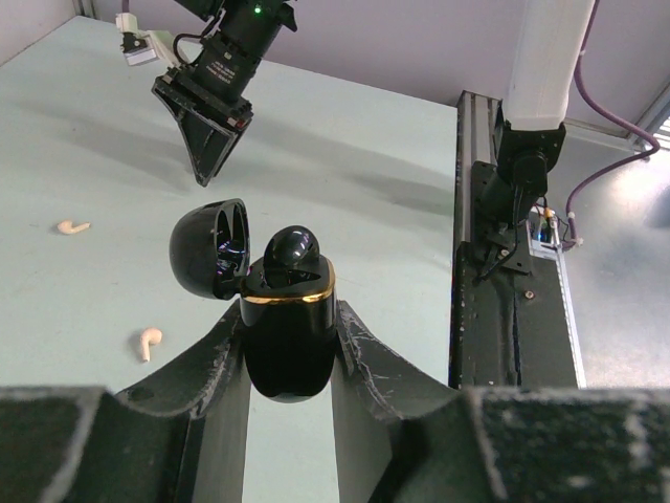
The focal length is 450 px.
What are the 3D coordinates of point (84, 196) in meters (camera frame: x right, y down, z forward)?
(-0.297, -0.065, 0.508)

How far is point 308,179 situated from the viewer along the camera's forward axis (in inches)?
23.60

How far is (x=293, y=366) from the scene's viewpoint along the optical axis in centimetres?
10.4

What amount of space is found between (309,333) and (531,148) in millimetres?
470

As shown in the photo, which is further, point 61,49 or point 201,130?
point 61,49

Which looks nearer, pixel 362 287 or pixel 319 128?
pixel 362 287

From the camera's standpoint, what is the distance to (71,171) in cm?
53.1

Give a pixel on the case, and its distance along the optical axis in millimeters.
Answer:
(289, 351), 103 millimeters

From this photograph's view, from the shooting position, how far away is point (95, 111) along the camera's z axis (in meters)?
0.614

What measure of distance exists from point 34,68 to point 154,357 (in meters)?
0.549

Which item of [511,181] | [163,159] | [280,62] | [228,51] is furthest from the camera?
[280,62]

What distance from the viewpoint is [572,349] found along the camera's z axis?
49.4cm

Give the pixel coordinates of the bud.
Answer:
(292, 249)

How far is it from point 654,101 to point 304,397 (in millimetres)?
902

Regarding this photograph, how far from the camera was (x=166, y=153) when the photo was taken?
23.09 inches

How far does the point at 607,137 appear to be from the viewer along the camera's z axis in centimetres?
80.2

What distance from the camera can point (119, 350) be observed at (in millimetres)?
398

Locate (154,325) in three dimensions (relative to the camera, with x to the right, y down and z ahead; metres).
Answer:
(-0.175, 0.071, 0.421)

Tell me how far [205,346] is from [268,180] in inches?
19.71

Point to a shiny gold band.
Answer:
[281, 300]
